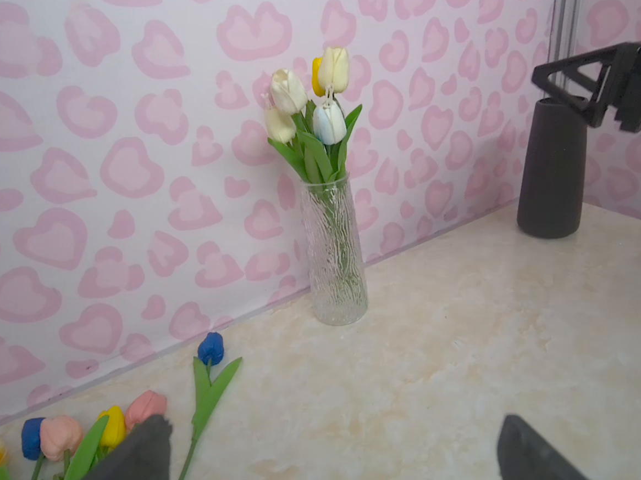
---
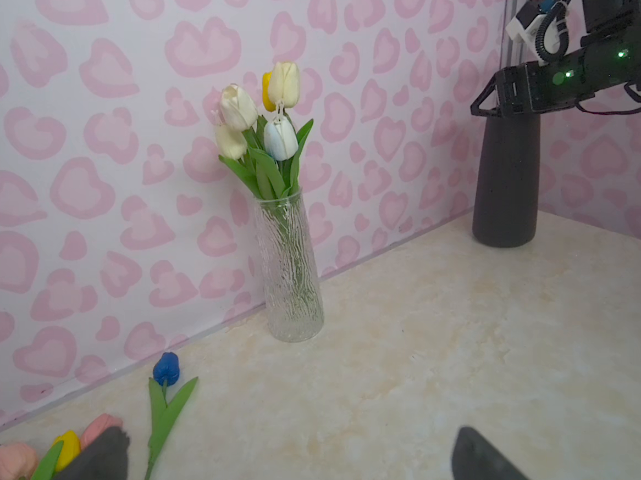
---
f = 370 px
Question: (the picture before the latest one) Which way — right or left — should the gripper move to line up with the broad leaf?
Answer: left

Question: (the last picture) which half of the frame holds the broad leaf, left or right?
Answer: left

